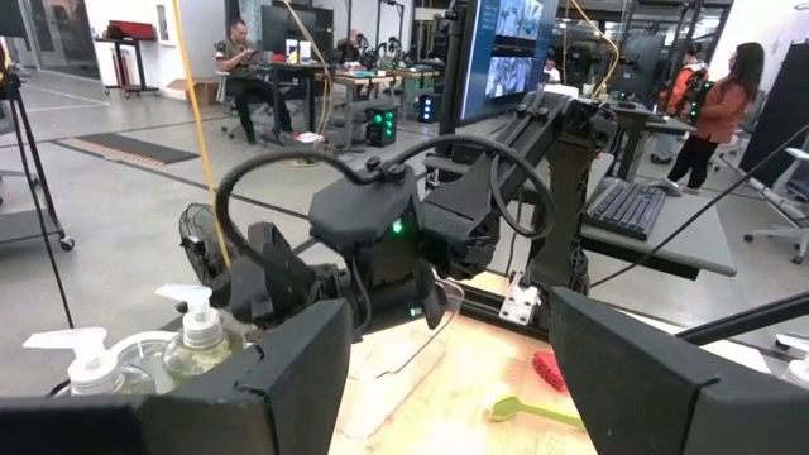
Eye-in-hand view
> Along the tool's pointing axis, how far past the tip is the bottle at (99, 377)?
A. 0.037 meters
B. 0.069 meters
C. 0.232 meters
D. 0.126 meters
D
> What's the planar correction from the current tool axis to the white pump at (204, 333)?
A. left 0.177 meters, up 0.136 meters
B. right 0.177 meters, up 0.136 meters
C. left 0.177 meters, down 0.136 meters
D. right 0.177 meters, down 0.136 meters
C
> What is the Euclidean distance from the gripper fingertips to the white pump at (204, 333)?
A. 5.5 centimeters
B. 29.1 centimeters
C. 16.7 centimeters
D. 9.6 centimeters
B
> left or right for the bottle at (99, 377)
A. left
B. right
A
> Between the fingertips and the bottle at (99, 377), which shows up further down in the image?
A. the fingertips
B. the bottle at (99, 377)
B
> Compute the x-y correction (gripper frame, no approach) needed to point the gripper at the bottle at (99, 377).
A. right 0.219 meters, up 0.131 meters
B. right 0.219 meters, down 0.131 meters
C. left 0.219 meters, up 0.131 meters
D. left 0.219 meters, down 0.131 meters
D
